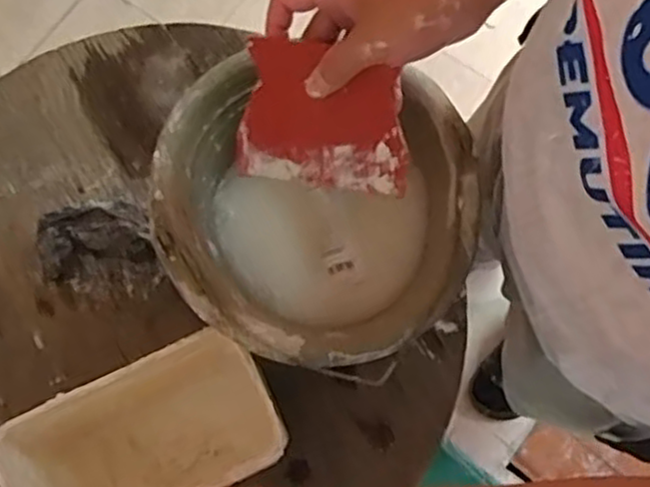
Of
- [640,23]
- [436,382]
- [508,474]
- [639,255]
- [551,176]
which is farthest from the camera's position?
[508,474]

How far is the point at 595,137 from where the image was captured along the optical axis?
0.332 metres

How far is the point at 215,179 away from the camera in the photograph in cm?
63.6

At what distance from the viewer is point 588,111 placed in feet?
1.097

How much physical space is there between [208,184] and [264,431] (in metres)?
0.227

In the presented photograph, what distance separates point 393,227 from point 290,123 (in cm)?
15.5

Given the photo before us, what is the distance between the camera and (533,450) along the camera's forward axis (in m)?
1.327

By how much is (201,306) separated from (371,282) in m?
0.158

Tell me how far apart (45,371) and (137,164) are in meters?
0.219

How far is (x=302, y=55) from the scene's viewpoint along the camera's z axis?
19.28 inches

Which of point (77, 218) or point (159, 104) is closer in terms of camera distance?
point (77, 218)

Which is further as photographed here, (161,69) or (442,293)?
(161,69)

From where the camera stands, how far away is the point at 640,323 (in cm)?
35.4

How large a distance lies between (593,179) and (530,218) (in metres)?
0.077

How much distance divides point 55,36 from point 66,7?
73mm

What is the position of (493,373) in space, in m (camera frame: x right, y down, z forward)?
(0.325, 0.251, 1.388)

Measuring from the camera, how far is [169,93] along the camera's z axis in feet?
2.584

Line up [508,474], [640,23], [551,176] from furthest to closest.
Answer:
[508,474]
[551,176]
[640,23]

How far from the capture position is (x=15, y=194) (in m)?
0.752

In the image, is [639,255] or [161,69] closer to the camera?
[639,255]

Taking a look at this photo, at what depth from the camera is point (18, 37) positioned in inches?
68.83

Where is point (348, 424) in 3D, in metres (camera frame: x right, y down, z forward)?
(0.024, 0.178, 0.716)

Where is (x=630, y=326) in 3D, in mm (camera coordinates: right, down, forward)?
(154, 42, 361)
